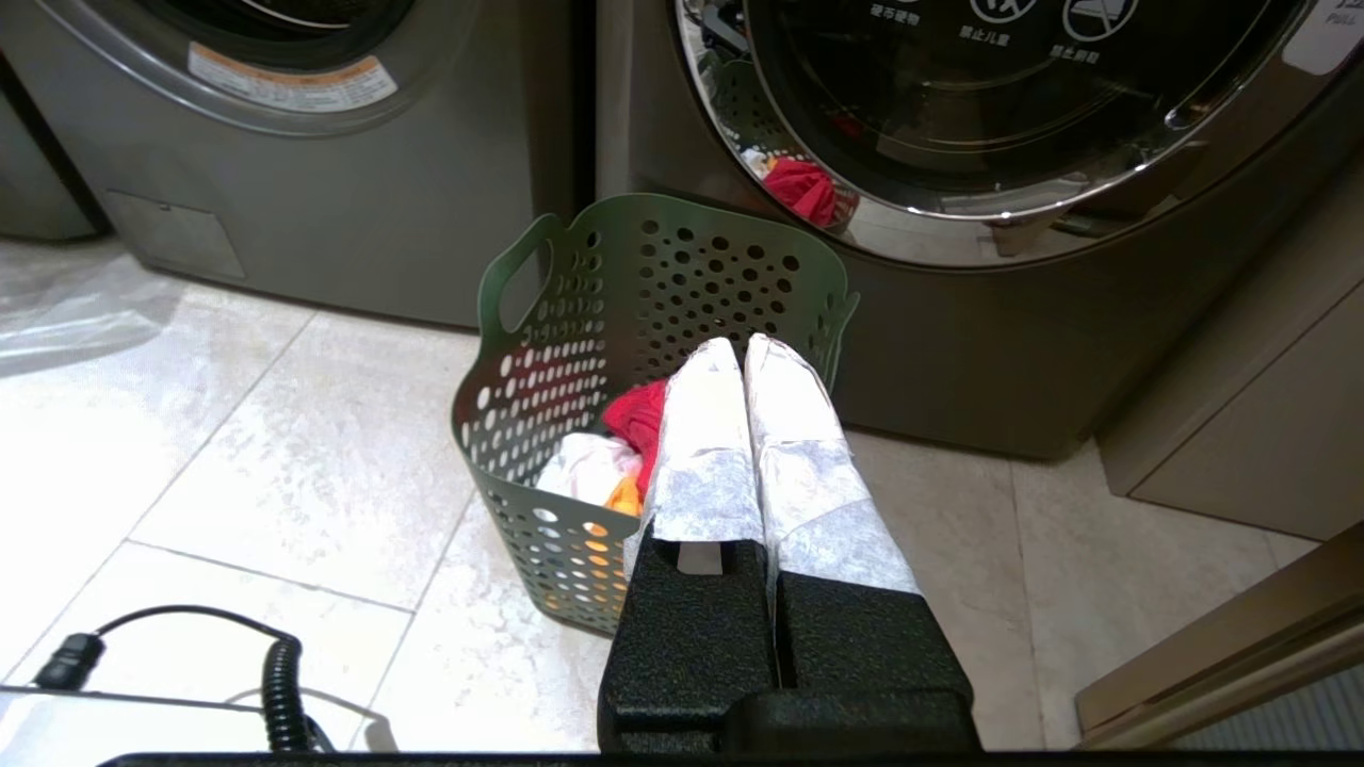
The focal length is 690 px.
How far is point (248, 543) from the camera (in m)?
0.752
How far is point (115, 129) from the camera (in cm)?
81.4
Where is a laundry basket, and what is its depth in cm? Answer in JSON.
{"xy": [679, 273], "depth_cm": 78.2}
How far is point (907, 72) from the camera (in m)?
0.603
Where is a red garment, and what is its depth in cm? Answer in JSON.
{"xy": [797, 182], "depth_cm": 67.8}
